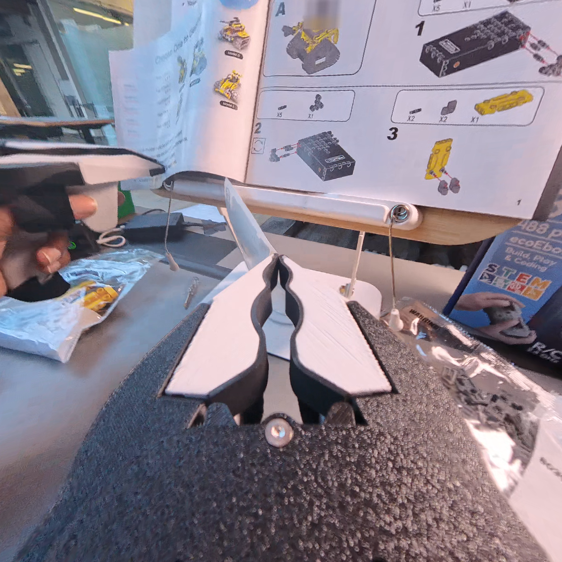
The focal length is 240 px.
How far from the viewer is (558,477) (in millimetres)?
159

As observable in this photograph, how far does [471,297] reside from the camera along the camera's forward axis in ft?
0.87

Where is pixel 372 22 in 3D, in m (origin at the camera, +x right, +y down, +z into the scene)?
(0.056, -0.158, 0.145)

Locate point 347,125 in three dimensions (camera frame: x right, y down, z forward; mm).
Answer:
(44, -104, 157)

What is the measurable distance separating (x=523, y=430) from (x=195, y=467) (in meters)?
0.26

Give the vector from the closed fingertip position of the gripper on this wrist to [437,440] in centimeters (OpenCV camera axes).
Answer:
(3.6, 5.1, -9.9)

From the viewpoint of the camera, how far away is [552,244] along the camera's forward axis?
0.656 feet

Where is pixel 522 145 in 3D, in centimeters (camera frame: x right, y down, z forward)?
(13.0, -7.3, 12.7)

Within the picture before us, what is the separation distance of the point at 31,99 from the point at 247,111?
6.47m

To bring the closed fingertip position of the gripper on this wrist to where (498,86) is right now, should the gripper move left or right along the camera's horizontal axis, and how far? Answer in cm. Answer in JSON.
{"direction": "right", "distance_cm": 11.7}

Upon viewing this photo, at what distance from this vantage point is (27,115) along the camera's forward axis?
12.882 feet

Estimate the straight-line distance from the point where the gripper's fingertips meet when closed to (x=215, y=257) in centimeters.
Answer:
29.6

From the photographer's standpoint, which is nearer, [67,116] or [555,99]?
[555,99]

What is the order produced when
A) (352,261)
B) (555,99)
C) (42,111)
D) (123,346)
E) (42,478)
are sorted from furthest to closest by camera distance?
(42,111)
(352,261)
(123,346)
(42,478)
(555,99)

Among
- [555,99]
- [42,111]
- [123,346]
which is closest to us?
[555,99]

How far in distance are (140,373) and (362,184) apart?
0.525 feet

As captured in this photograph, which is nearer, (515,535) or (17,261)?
(515,535)

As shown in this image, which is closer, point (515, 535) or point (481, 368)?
point (515, 535)

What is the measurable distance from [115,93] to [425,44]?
10.73 inches

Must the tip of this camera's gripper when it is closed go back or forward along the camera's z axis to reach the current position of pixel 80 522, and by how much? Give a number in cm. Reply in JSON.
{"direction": "back", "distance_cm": 11.3}

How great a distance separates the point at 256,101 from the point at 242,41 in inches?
1.40

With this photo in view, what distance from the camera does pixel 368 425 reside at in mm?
57

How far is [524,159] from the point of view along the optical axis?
12.8 cm

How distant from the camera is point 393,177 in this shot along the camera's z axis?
0.496 ft

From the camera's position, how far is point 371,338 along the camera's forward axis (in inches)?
3.15

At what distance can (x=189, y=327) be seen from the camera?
0.08 meters

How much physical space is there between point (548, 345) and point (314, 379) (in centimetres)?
31.1
